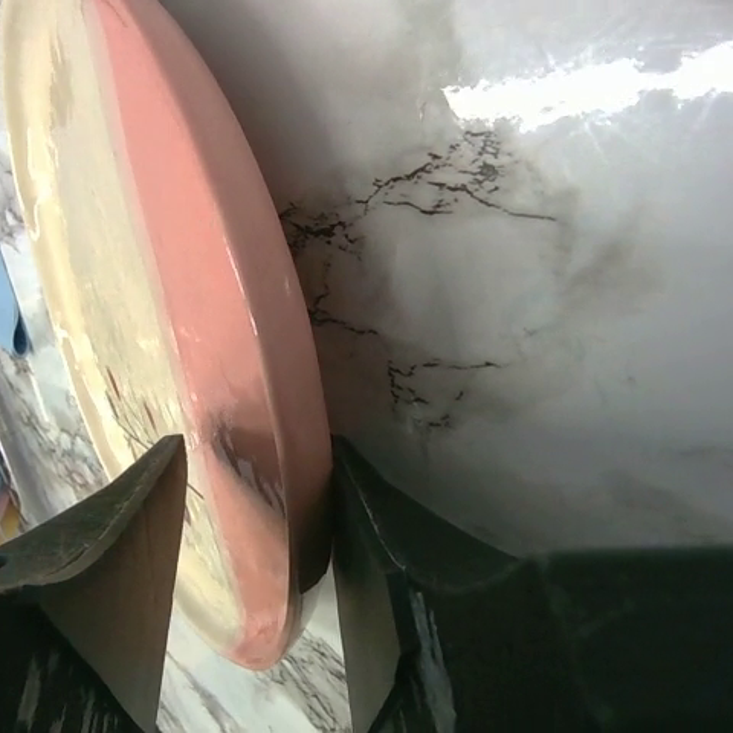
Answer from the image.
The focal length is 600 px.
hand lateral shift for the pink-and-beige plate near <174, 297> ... 0.02 m left
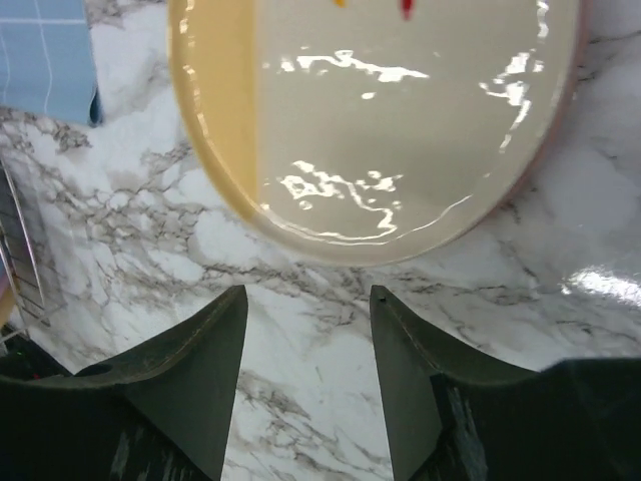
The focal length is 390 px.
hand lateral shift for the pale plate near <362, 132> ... 0.03 m right
